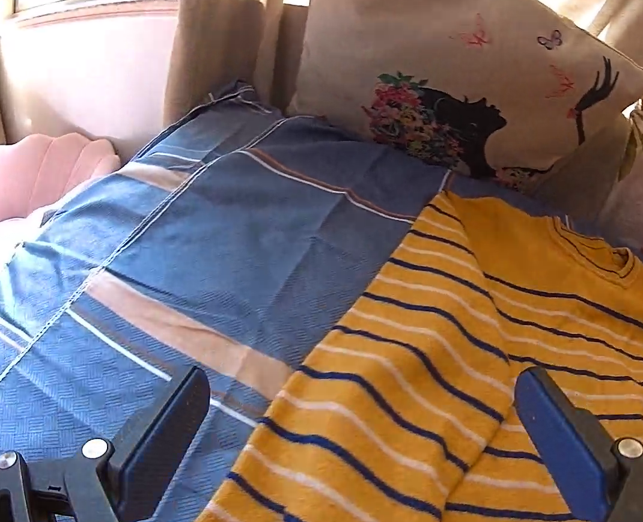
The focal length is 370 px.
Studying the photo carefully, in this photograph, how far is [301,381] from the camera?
0.210 metres

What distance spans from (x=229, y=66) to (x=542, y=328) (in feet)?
1.717

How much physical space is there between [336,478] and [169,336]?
0.137 m

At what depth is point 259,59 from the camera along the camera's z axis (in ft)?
1.593

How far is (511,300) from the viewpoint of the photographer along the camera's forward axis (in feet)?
0.937

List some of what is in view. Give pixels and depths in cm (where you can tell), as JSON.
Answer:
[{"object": "pink chair", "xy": [34, 175]}, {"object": "beige cushion", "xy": [437, 56], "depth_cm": 31.1}, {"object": "blue striped bedspread", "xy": [221, 241], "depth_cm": 29.5}, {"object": "yellow sweater", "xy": [485, 397], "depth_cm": 20.8}]

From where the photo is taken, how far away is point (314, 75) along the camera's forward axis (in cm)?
40.7

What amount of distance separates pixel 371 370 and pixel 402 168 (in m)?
0.280

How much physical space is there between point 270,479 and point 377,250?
0.207 meters

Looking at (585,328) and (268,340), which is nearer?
(268,340)

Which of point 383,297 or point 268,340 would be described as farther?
point 383,297

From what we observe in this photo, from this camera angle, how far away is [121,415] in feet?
0.584

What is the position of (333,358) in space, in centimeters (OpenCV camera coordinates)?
(0.7, 6.0, 22.1)

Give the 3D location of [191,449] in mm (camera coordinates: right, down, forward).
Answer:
(-73, 102, 174)

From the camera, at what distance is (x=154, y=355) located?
0.211 m

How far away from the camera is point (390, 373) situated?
206 mm

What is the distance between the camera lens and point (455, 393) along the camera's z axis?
0.687 feet

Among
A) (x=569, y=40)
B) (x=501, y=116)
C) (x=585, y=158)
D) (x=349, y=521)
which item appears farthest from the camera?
(x=585, y=158)
